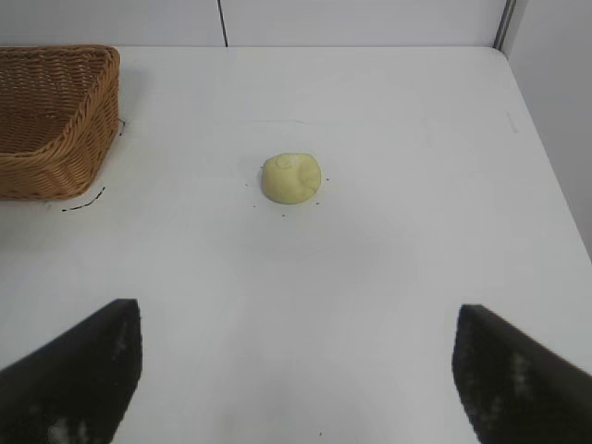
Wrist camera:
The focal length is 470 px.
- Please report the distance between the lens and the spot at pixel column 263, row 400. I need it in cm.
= 35.6
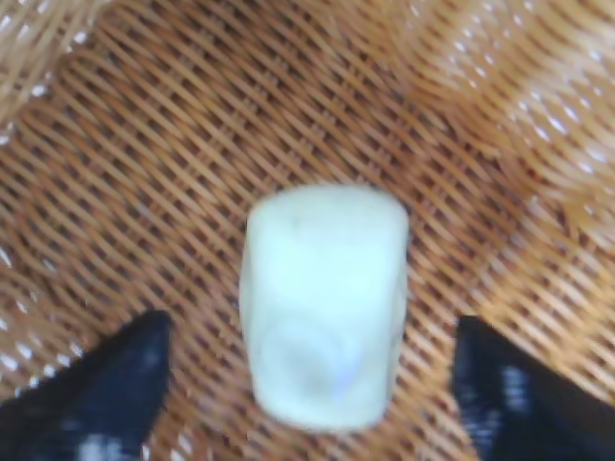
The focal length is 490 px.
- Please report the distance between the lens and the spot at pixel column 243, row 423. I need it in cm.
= 14.2
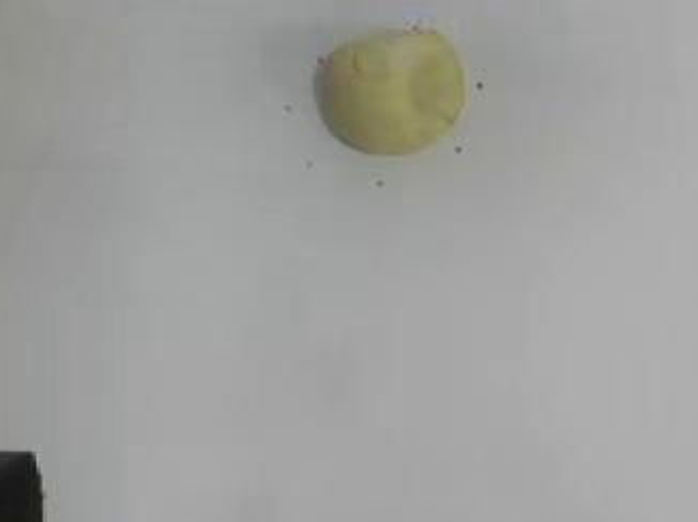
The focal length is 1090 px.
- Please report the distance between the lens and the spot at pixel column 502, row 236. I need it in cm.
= 45.9
